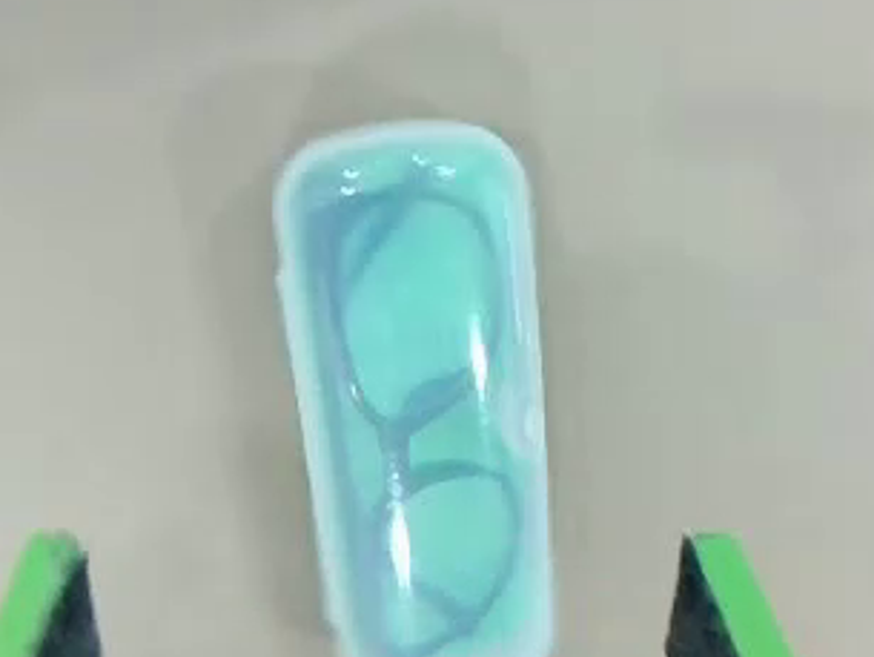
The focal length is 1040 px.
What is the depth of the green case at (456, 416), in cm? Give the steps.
Real size ~ 6.2 cm
Opposite edges: (303, 427), (543, 411)
Size in pixels = sqrt((543 - 303)**2 + (427 - 411)**2) = 241 px
Distance from the camera = focal length * real size / size in pixels = 1040 * 6.2 / 241 = 26.8 cm
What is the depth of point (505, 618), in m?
0.277
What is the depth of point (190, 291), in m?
0.255
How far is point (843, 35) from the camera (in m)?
0.273
